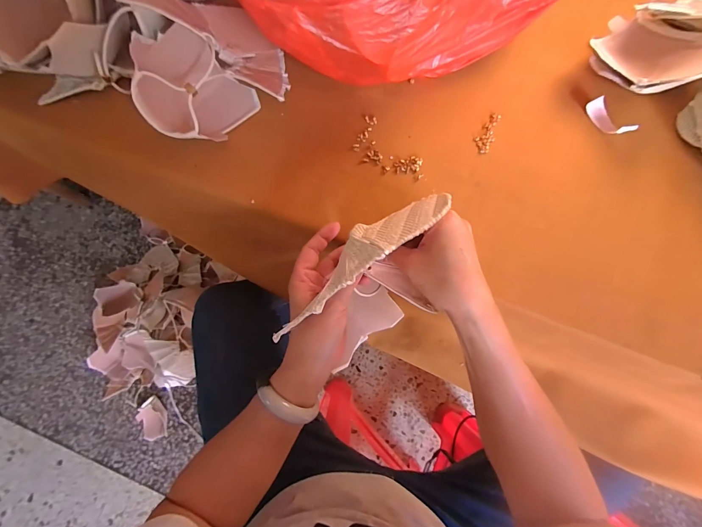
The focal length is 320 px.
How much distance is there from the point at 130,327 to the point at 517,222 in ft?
3.511

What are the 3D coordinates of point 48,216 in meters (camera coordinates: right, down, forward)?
(-1.028, -0.159, 1.099)

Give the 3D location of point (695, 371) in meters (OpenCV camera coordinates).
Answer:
(0.344, 0.107, 0.323)

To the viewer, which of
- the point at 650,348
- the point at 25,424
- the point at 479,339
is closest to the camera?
the point at 479,339

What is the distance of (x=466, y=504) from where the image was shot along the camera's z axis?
0.423m

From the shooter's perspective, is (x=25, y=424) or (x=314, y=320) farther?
(x=25, y=424)

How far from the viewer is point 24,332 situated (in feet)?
3.263

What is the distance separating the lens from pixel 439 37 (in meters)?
0.336

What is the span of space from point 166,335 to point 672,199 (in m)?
1.118

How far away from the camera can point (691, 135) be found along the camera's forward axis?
1.236 feet

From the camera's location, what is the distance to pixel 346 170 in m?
0.381

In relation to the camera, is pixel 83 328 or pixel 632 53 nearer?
pixel 632 53

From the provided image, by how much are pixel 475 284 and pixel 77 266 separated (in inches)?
50.20

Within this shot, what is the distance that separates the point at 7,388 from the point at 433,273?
133.4 cm

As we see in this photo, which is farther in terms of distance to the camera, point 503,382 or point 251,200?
point 251,200

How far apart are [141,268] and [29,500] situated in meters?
0.691

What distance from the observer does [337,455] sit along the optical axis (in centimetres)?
46.2

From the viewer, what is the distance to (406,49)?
322mm

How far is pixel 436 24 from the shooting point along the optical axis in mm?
315

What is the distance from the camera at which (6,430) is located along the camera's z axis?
3.023 ft

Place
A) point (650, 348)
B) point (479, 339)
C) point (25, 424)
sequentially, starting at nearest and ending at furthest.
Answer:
point (479, 339) < point (650, 348) < point (25, 424)

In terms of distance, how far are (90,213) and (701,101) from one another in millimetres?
1477

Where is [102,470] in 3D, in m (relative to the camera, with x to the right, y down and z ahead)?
(-0.722, 0.600, 0.939)
